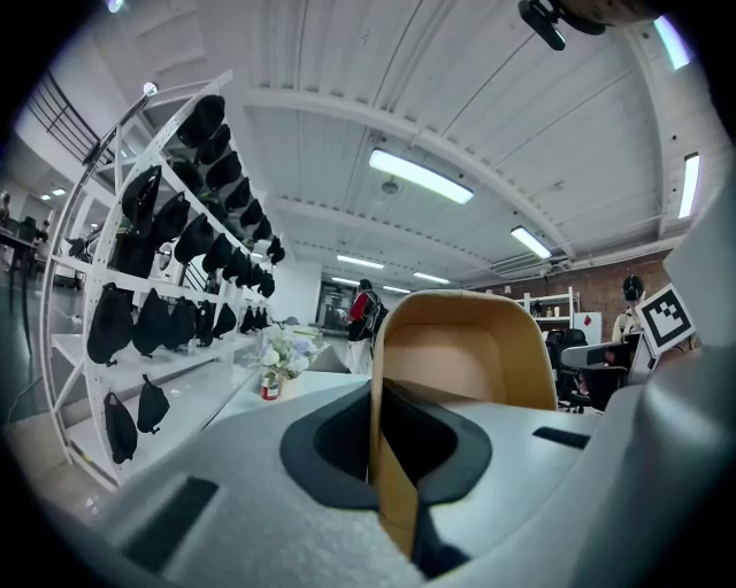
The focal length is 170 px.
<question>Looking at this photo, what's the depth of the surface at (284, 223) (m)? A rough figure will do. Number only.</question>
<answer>3.5</answer>
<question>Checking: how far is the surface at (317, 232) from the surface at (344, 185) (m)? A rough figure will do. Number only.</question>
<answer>1.8</answer>
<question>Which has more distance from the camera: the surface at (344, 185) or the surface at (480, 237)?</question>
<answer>surface at (480, 237)</answer>
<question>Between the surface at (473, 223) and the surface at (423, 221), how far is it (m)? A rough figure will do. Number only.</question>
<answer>0.9</answer>
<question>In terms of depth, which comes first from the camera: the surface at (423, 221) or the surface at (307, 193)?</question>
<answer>surface at (307, 193)</answer>
